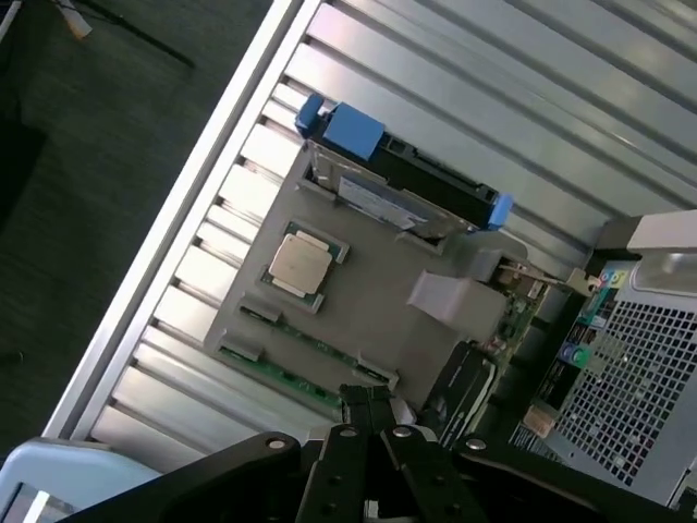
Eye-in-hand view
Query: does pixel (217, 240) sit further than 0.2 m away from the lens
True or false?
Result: True
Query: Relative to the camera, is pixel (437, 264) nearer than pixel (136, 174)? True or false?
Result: True
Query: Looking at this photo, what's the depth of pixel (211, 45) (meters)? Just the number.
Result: 1.204
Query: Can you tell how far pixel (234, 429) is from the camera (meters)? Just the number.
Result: 0.378
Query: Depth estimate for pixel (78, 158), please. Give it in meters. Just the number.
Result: 1.194
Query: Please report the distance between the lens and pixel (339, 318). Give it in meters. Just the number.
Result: 0.369
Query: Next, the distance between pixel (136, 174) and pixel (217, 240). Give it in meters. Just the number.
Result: 0.984
